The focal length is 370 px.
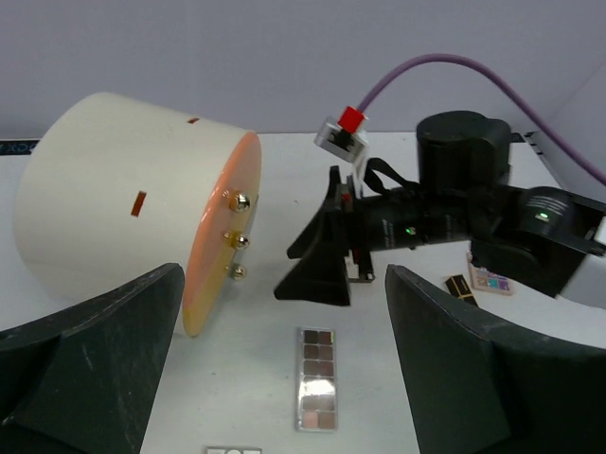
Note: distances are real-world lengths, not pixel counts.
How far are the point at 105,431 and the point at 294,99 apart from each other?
653 millimetres

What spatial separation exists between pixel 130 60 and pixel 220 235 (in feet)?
1.213

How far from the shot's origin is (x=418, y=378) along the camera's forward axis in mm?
111

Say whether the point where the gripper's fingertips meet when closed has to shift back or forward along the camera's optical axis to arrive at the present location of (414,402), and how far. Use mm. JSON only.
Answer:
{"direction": "back", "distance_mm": 35}

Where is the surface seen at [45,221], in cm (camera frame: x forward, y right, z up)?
(31.8, -21.6, 0.8)

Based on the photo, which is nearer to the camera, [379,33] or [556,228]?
[556,228]

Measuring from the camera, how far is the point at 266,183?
65.7 cm

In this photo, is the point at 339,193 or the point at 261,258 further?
the point at 261,258

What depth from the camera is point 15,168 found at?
0.592 metres

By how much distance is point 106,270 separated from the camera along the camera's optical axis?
330 millimetres

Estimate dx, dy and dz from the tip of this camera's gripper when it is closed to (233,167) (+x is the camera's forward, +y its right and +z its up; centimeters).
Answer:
(19.3, -5.2, 7.4)

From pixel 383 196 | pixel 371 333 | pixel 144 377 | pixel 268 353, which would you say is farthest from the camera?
pixel 371 333

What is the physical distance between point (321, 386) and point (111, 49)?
0.558 m

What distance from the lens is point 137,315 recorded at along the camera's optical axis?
110 millimetres

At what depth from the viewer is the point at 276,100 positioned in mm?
670

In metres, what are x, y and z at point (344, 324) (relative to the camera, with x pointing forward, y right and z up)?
(0.540, 0.070, -0.137)

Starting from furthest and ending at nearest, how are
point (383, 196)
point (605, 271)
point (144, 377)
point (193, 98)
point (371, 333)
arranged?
point (193, 98), point (371, 333), point (383, 196), point (605, 271), point (144, 377)

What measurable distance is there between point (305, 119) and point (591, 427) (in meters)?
0.714

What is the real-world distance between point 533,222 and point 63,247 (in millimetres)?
390

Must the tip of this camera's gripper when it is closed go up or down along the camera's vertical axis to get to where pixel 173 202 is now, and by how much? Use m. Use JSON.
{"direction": "up", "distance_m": 0.040}

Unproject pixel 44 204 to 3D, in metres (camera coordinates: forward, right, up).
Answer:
(0.315, -0.216, 0.022)

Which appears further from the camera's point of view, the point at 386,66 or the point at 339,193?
the point at 386,66

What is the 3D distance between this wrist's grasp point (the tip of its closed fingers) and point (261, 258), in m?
0.429

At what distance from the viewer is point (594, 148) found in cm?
78.8

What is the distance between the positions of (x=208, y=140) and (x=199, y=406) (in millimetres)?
318

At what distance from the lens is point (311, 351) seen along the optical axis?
0.507 m

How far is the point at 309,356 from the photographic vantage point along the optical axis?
0.503m
